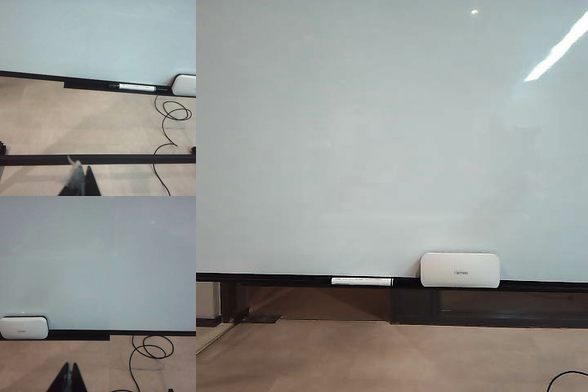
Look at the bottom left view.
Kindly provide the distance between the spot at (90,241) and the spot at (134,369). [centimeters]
About 106 centimeters, straight-line.
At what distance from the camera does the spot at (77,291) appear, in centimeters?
46 centimeters from the camera.
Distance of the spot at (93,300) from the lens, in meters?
I'd estimate 0.46 meters.
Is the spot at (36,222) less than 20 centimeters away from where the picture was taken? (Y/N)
N
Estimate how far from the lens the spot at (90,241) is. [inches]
The depth is 16 inches.
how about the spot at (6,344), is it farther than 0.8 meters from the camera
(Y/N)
Y
